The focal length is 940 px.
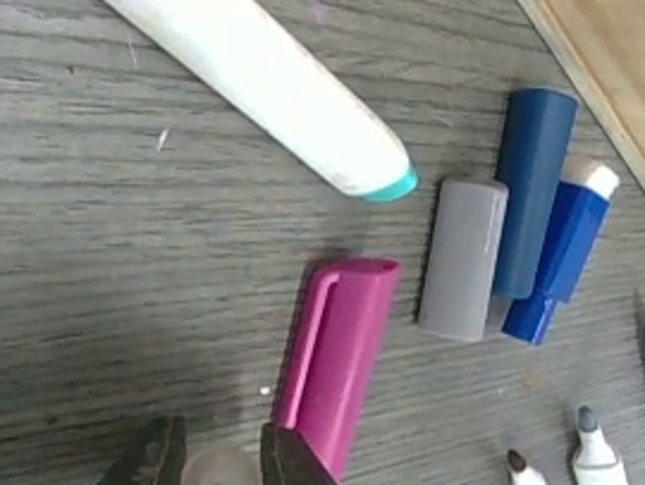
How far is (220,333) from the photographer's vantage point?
0.496ft

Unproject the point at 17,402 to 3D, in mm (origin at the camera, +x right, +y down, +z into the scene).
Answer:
(-43, 22, 126)

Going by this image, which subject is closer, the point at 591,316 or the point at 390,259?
the point at 390,259

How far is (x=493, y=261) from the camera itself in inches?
7.17

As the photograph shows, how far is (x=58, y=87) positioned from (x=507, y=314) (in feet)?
0.397

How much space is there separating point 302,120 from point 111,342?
43 millimetres

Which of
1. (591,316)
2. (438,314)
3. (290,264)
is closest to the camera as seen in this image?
(290,264)

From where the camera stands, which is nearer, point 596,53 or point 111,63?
point 111,63

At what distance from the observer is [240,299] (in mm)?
152

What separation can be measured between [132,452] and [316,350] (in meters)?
0.048

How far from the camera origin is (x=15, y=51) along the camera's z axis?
0.114 m

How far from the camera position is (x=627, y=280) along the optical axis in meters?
0.254

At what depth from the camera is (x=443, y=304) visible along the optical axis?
183 millimetres

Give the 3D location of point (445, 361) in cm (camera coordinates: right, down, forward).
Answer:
(2.6, 2.6, 20.1)

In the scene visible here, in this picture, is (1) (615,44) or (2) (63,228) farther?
(1) (615,44)

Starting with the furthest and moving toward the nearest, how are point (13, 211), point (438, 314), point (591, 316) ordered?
1. point (591, 316)
2. point (438, 314)
3. point (13, 211)

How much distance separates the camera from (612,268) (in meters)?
0.245

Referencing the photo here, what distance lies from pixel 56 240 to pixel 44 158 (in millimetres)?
11

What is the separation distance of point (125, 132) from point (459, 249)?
7.6cm

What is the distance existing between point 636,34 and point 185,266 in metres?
0.094

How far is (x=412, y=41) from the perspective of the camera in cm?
16.7

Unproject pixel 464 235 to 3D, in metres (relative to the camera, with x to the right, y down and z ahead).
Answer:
(0.026, -0.001, 0.180)

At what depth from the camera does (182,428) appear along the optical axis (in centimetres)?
13.8
